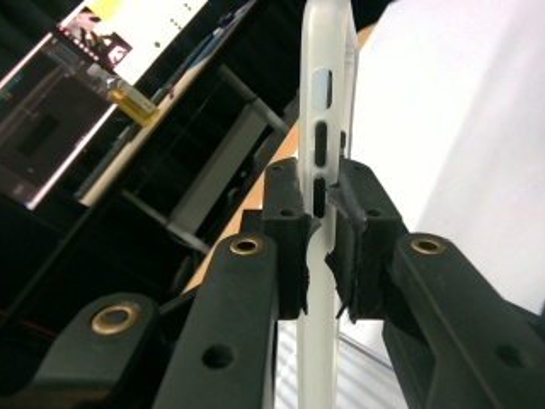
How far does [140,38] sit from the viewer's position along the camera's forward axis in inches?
61.81

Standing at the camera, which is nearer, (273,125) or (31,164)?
(31,164)

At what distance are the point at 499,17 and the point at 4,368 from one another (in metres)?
1.472

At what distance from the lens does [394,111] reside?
404 mm

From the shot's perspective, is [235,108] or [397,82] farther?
[235,108]

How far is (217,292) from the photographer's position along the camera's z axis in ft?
0.213

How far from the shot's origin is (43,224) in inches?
52.33

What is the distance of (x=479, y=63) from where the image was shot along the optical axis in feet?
1.145

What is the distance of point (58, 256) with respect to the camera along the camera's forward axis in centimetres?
96.9

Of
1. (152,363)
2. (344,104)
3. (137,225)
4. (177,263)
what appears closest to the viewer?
(152,363)

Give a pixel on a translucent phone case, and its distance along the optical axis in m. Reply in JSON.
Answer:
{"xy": [326, 128], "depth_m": 0.103}

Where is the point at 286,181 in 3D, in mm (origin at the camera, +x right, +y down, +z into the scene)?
(4, -6, 103)

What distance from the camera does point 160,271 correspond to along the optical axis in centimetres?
173.9

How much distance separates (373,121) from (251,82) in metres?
1.978

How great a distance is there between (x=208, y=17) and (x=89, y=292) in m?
1.366

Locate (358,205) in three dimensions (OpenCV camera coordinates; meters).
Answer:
(0.021, 0.000, 0.088)

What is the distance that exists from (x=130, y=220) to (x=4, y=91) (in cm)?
65.1

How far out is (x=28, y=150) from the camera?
1.363 metres
